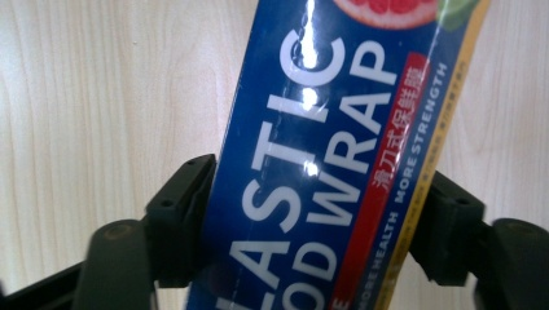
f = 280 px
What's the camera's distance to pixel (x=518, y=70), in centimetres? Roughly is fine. 17 centimetres
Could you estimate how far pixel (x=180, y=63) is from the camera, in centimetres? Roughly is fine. 17 centimetres
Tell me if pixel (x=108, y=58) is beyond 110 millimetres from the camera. Yes
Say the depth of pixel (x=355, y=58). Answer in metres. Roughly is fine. 0.05 metres
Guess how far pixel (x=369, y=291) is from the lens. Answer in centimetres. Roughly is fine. 7 centimetres
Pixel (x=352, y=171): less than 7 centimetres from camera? Yes
